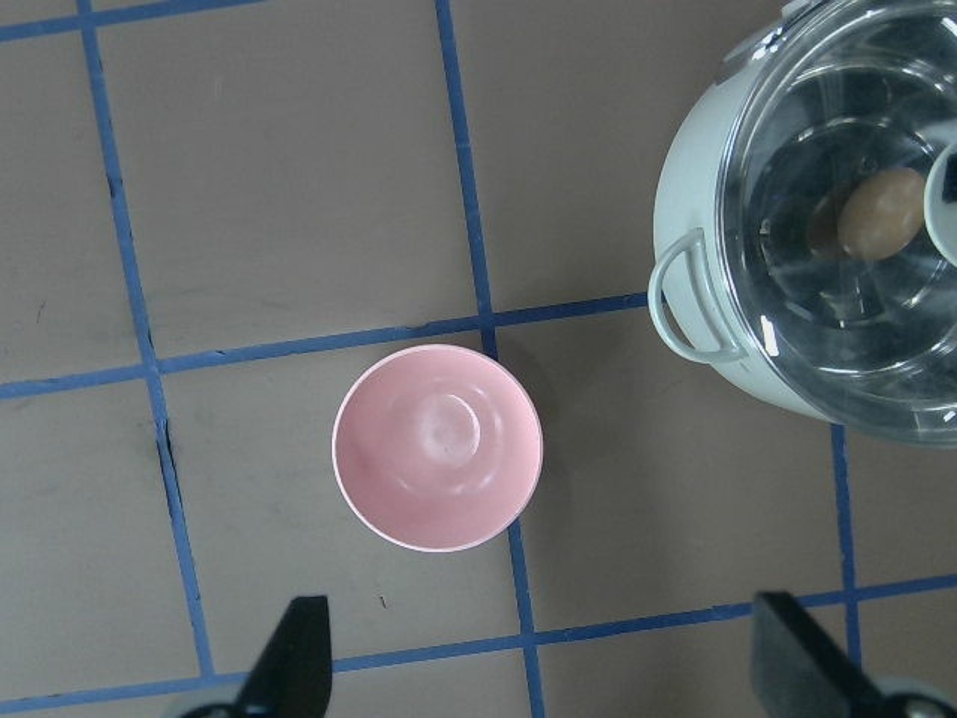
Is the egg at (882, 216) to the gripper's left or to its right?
Right.
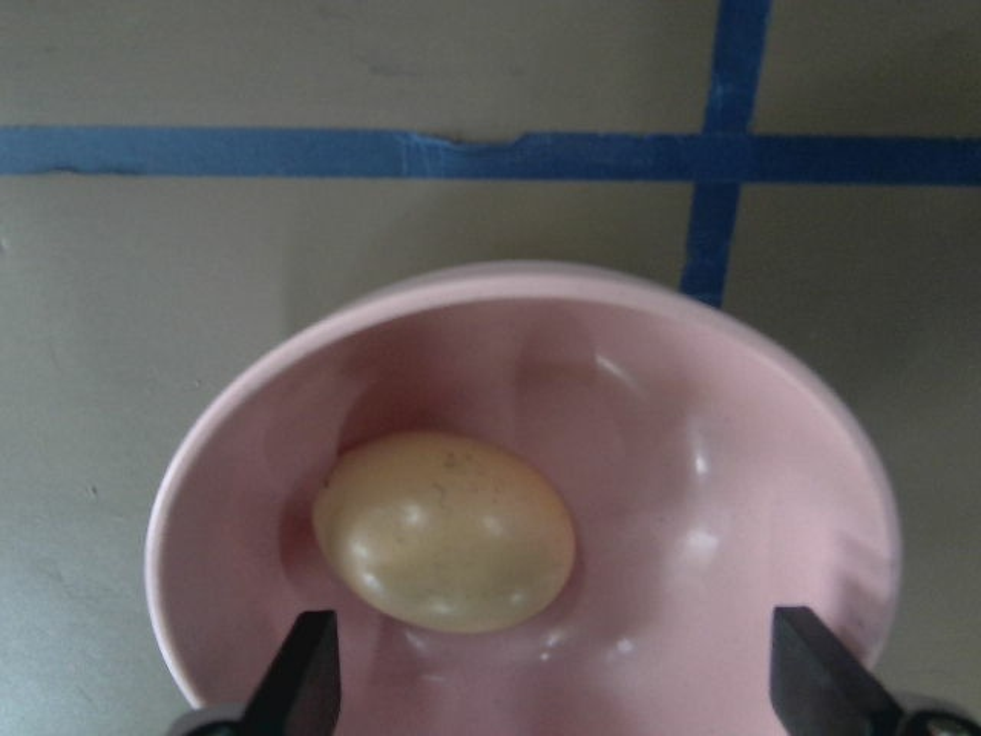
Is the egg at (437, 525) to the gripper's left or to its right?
Left.
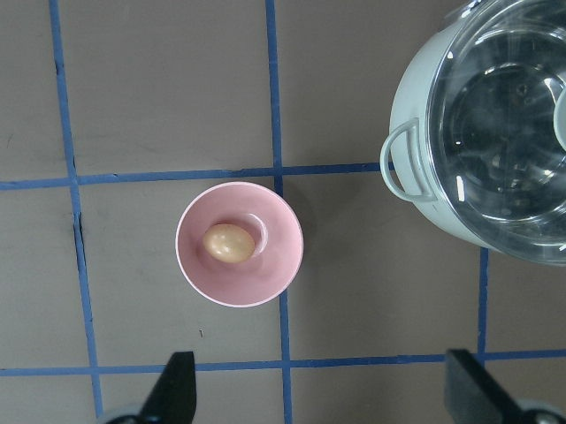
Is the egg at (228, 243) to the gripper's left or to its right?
Left.
